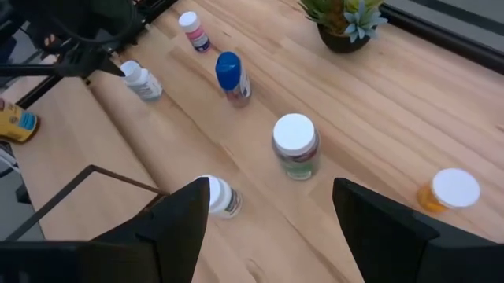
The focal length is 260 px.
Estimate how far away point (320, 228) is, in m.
0.368
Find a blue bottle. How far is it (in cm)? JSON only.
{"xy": [230, 70], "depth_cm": 40.5}
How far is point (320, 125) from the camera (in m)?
0.431
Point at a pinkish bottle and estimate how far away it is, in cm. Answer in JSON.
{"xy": [190, 23], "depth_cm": 49.7}
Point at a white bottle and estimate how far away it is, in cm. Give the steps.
Location: (138, 79)
Edges: (131, 89), (149, 72)
Span in pixels = √((149 - 131)² + (89 - 72)²) = 25 px
Physical span ≈ 4.9 cm
Distance = focal length · physical span / span in pixels = 260 · 4.9 / 25 = 51.0 cm
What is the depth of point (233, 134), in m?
0.464
